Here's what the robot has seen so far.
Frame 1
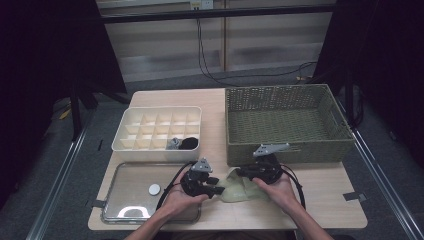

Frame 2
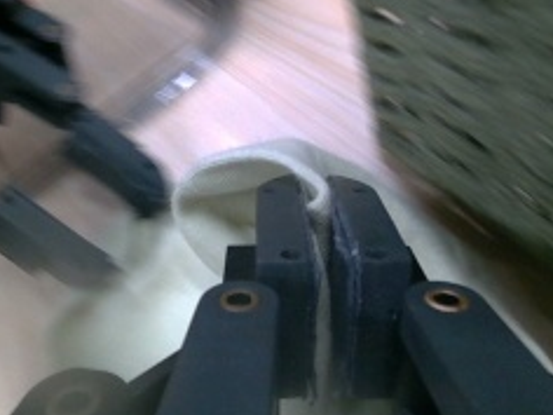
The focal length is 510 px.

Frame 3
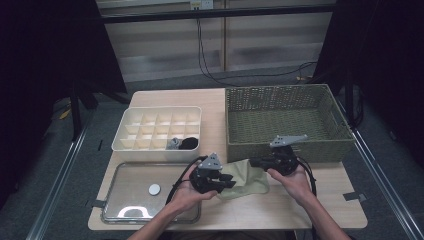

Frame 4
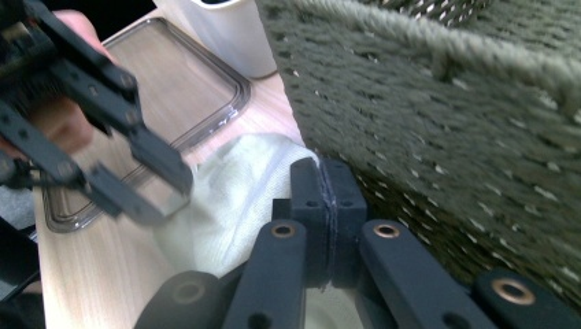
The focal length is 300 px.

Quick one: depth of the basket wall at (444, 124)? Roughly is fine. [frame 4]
9 centimetres or so.
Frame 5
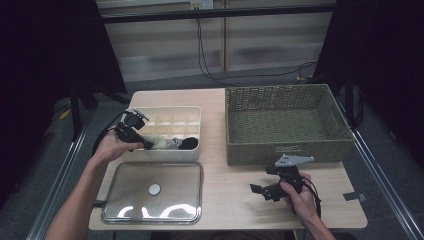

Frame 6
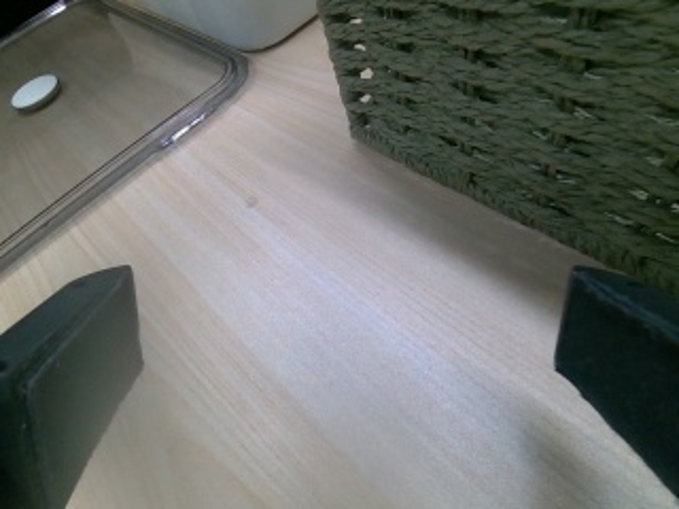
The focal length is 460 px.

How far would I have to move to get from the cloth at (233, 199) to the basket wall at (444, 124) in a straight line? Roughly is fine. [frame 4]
I get 9 centimetres.
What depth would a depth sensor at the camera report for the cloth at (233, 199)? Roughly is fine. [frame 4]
The depth is 13 centimetres.
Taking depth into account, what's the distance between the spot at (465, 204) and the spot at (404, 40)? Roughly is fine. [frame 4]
Roughly 6 centimetres.
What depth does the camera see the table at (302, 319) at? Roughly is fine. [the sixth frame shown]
The depth is 16 centimetres.
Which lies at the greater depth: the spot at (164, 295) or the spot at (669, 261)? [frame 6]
the spot at (164, 295)
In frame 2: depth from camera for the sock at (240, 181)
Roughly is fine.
Depth: 13 centimetres.
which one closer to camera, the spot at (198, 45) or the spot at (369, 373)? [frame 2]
The spot at (369, 373), I think.
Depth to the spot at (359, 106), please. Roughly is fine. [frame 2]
Roughly 18 centimetres.
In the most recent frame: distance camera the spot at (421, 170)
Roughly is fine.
I'd estimate 18 centimetres.
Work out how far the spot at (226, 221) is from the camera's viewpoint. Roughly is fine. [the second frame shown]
14 centimetres from the camera.
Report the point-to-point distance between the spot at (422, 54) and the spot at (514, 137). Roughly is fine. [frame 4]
Close to 3 centimetres.
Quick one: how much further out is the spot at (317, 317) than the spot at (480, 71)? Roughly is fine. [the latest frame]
3 centimetres.
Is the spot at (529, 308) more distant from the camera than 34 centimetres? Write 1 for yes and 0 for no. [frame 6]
0
